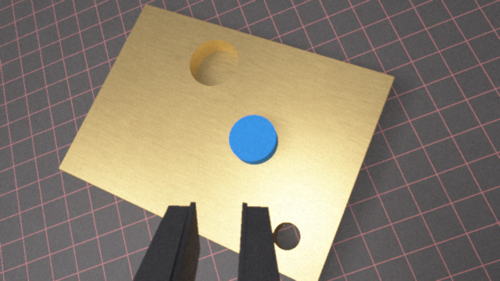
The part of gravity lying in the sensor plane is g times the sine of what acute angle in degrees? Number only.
19

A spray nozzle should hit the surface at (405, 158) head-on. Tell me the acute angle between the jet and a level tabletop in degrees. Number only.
90

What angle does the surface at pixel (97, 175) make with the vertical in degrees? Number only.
90

